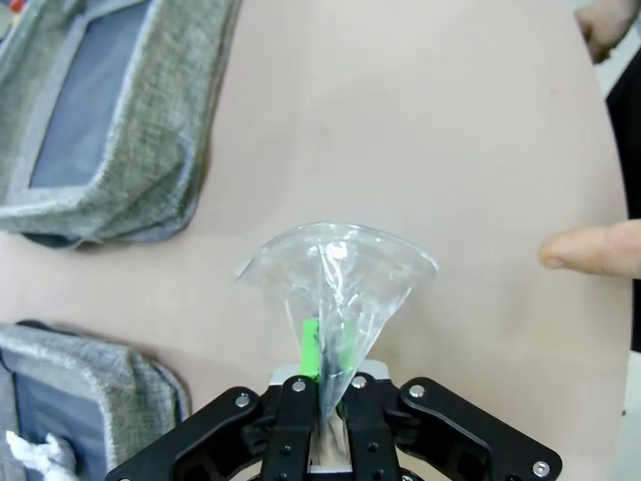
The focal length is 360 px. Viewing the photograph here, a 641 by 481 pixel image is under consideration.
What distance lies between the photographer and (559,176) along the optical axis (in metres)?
0.186

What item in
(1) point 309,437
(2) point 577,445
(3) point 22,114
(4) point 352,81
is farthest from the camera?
(3) point 22,114

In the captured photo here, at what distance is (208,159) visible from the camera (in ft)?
0.756

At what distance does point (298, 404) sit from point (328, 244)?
0.264ft

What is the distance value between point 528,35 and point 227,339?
0.971 feet

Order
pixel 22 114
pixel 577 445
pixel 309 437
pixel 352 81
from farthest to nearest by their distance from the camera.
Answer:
pixel 22 114, pixel 352 81, pixel 577 445, pixel 309 437

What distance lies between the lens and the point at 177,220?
8.60 inches

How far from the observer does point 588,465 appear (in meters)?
0.148

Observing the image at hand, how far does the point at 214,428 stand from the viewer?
0.087 m

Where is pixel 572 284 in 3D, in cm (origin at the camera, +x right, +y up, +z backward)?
(14.5, -2.0, -17.3)

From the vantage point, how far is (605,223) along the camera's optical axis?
0.174 metres

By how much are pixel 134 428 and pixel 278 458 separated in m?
0.120

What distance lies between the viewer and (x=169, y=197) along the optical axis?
0.204 m

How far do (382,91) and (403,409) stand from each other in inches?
7.51

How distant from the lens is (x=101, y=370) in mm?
164

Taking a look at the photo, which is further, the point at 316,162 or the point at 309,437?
the point at 316,162

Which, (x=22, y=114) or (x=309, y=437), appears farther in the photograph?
(x=22, y=114)

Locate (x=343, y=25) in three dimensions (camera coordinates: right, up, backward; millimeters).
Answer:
(18, 164, -235)

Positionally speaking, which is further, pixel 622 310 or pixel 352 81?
pixel 352 81

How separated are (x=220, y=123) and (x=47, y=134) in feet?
0.643

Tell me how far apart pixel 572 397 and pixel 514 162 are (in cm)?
14.2

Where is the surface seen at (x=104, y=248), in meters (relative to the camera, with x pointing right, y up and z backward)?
(-0.153, 0.001, -0.233)

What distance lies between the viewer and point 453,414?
3.42 inches
